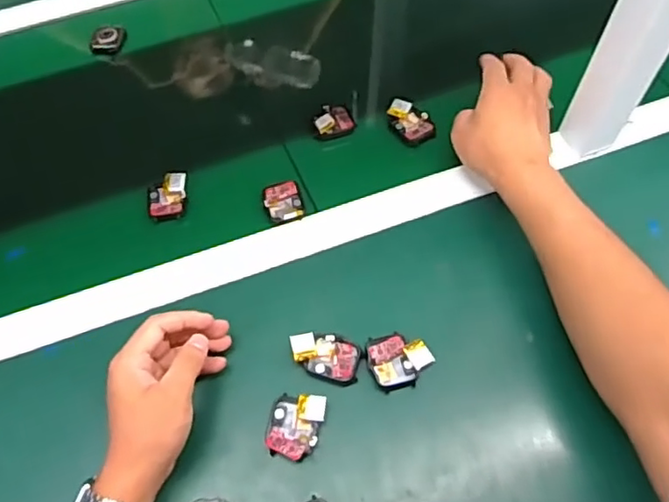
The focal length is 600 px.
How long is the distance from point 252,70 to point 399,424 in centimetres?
88.9

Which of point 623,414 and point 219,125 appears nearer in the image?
point 623,414

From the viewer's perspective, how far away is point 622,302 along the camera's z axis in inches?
17.00

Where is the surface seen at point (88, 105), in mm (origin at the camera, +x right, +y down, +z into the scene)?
(-487, -287, 1168)

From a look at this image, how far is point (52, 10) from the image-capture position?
76.1 centimetres

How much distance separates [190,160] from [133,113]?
19.2 cm

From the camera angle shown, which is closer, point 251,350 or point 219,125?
point 251,350

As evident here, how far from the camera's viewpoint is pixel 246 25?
1268mm

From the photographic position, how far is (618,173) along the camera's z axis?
24.31 inches

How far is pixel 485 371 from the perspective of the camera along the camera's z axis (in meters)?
0.480

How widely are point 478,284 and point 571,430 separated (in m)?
0.134

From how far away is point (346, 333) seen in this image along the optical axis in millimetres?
498

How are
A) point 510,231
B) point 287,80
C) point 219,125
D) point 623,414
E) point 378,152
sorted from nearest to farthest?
point 623,414 → point 510,231 → point 378,152 → point 287,80 → point 219,125

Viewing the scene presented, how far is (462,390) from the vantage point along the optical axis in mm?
477

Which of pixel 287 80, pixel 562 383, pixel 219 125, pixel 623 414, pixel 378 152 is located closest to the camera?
pixel 623 414

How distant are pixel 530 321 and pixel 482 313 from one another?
0.038 m

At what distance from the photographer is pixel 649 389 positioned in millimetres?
406

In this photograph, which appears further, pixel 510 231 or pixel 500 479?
pixel 510 231

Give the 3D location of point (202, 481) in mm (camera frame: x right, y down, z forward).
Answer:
(-100, 175, 440)

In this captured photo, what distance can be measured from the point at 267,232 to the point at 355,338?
0.134 m

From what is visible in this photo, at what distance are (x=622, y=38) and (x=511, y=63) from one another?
103mm

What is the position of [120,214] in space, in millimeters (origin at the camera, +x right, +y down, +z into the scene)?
(-205, -35, 562)

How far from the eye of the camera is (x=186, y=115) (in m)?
1.384
